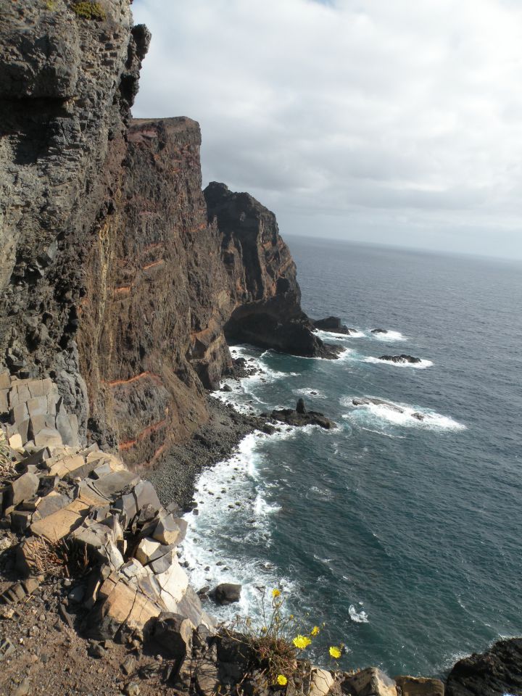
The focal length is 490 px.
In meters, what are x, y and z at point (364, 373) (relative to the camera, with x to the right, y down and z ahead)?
(15.87, 3.95, 74.88)

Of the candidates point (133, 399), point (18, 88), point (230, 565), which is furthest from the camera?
point (133, 399)

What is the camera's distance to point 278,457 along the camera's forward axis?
4728 cm

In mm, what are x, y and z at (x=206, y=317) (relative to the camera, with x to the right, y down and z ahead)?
(-6603, -3767, 59594)

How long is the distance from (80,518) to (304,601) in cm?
2277

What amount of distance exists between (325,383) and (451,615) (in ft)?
132

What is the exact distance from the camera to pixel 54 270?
20.0m

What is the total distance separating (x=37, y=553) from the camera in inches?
410

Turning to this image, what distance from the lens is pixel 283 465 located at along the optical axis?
46.1 m

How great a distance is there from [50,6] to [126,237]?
74.1ft

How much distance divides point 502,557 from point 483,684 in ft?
40.7

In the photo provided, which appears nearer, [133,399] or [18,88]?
[18,88]

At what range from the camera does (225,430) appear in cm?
4994

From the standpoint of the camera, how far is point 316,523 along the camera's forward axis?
37688 millimetres

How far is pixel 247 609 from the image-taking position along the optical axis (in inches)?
1126

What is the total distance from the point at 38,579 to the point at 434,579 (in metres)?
30.7

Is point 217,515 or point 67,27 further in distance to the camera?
point 217,515

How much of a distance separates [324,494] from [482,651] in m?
16.1

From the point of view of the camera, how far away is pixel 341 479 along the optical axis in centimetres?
4409

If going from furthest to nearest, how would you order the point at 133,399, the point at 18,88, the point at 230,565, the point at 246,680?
the point at 133,399 > the point at 230,565 > the point at 18,88 > the point at 246,680

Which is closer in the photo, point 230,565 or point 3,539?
point 3,539

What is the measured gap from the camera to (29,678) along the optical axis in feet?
28.2

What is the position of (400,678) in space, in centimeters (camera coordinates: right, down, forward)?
(442, 1045, 1543)
